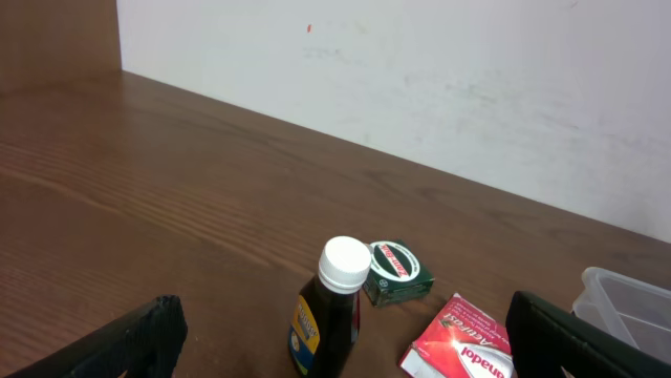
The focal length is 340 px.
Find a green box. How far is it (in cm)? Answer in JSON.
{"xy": [399, 281], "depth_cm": 31.4}
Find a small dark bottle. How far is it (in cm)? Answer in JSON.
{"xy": [325, 320], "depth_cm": 20.8}
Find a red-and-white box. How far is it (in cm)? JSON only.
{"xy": [459, 350], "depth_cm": 25.5}
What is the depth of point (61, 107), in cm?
48.6
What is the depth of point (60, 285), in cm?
26.1
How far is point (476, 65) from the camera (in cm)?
51.5
